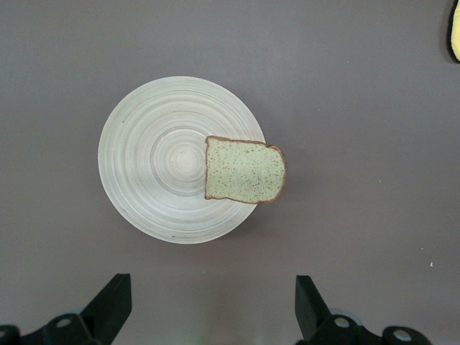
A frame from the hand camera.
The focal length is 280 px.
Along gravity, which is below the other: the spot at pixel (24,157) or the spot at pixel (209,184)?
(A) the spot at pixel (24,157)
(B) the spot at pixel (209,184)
(A)

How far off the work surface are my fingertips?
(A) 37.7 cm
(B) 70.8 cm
(A)

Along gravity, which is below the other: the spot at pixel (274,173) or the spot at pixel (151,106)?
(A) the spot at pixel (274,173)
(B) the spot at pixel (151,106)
(B)

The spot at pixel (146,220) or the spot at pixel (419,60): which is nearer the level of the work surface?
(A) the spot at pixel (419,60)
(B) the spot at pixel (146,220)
(A)

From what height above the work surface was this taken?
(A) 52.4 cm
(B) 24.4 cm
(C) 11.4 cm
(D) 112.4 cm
(A)

